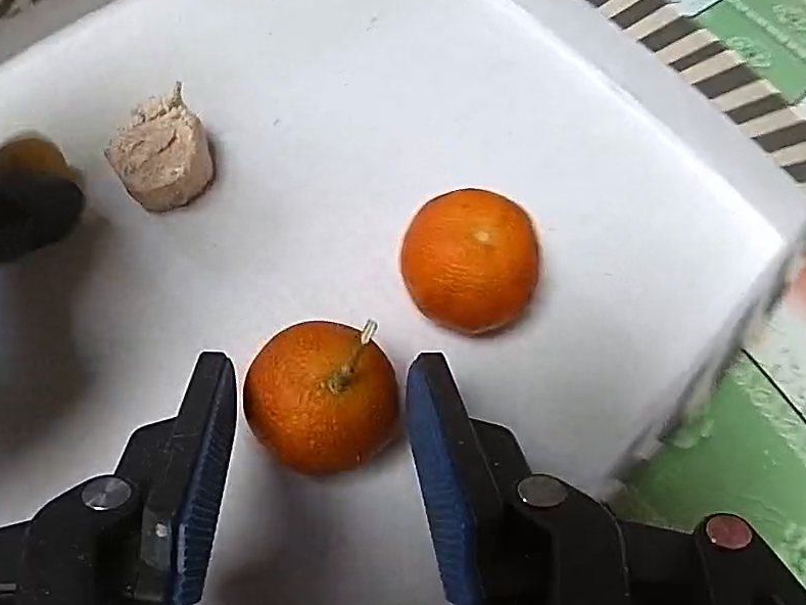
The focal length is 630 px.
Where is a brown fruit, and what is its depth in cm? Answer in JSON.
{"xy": [319, 389], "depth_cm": 11.4}
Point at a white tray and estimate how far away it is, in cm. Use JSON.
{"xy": [370, 57], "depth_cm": 19.9}
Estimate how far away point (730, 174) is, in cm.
15.9
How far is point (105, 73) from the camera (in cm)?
20.4
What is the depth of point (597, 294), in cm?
14.9
